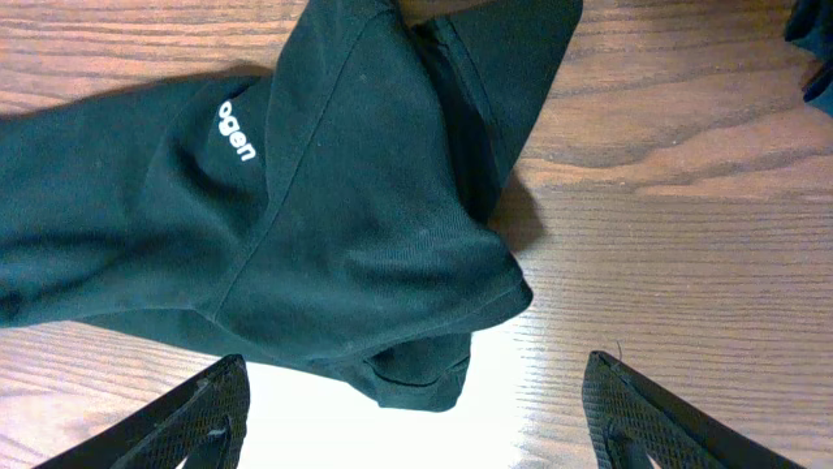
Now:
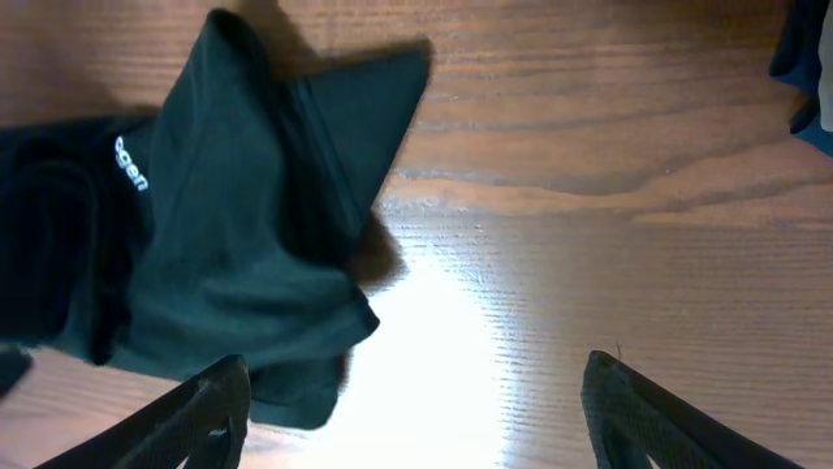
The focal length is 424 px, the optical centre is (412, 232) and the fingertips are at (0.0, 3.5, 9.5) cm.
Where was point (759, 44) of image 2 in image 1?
[771, 7]
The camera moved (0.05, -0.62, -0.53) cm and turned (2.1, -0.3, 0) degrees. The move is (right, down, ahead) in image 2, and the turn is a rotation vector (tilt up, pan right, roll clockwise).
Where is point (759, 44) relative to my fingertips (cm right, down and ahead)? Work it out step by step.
Match in image 1: (771, 7)
Lens distortion: small
With the camera's turn undone = (771, 7) rotated by (-2.1, 0.3, 0) degrees = (768, 26)
Shift in y = 26 - 44 = -18 px
Pixels from centre = 26 - 232 = -206 px
Depth = (focal length · move down - pixels from centre · move ahead) / shift = (424 · (-0.62) - (-206) · (-0.53)) / (-18) = (-262.88 - 109.18) / (-18) = -372.06 / (-18) = 20.7 cm
Right of the camera ≈ 17.2 cm
Down from the camera ≈ -9.3 cm
From the fingertips = (right, down, depth) - fingertips = (17.2, -9.3, 20.7) - (0.0, 3.5, 9.5) = (17.2, -12.8, 11.2) cm
If I closed now, would that point be between the fingertips? no
